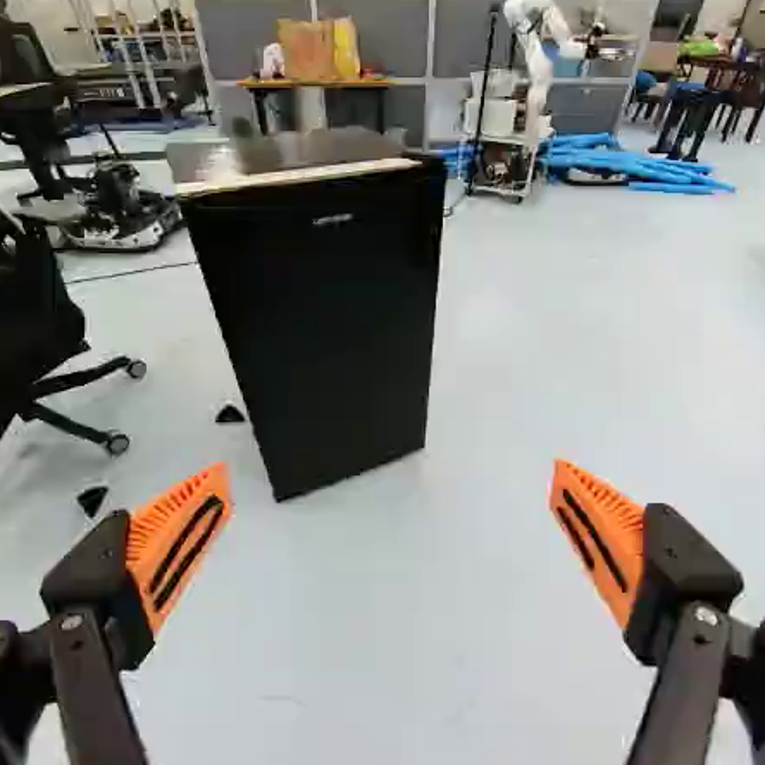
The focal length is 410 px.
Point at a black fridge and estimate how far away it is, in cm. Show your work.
Position in the image: (321, 331)
Edge pixels: (227, 351), (434, 303)
Span in pixels = sqrt((434 - 227)**2 + (351 - 303)**2) = 212 px
Physical span ~ 43.7 cm
Depth = focal length * physical span / span in pixels = 410 * 43.7 / 212 = 84.5 cm
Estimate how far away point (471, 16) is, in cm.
280.7
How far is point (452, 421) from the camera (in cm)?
131.8
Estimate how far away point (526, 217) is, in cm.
268.7
